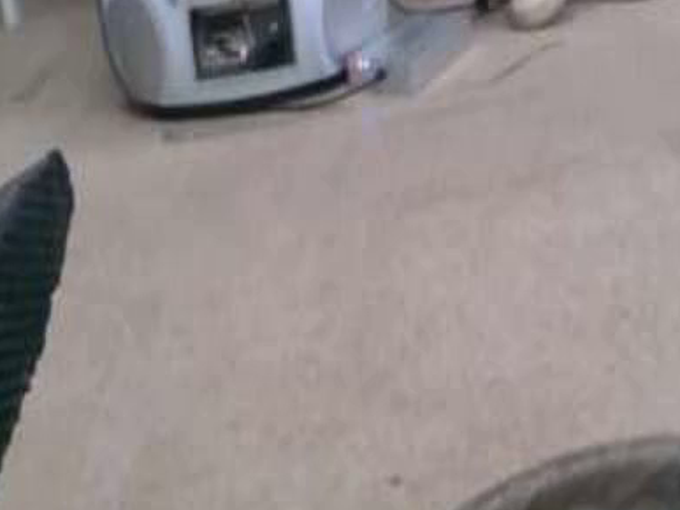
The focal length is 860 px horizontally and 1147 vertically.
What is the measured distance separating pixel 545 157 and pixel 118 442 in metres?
0.607

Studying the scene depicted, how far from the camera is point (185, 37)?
131.6cm

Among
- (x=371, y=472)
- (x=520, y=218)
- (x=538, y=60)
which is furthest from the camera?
(x=538, y=60)

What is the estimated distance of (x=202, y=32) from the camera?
1.316 m

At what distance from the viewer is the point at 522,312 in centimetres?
84.8

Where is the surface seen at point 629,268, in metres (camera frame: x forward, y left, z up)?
(0.881, -0.297, -0.009)

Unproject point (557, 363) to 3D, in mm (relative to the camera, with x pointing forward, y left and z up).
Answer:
(781, -195, -72)

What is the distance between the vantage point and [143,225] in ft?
3.566

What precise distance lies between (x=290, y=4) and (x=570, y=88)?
1.441 feet

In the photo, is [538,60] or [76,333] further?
[538,60]

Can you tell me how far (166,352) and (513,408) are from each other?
348 mm

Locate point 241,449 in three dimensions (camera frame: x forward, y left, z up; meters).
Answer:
(0.746, 0.085, -0.122)

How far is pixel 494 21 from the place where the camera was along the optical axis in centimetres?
154.7

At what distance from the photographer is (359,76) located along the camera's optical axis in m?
1.380

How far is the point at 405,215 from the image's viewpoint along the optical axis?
40.57 inches

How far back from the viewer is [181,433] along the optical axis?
0.773 meters

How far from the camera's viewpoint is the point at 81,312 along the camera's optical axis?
0.948 m

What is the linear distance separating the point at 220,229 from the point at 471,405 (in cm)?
41.7

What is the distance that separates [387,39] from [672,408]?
0.838 m

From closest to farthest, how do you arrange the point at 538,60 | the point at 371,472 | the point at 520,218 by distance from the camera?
the point at 371,472 → the point at 520,218 → the point at 538,60

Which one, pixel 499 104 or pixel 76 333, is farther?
pixel 499 104

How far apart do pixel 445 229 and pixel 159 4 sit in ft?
1.897
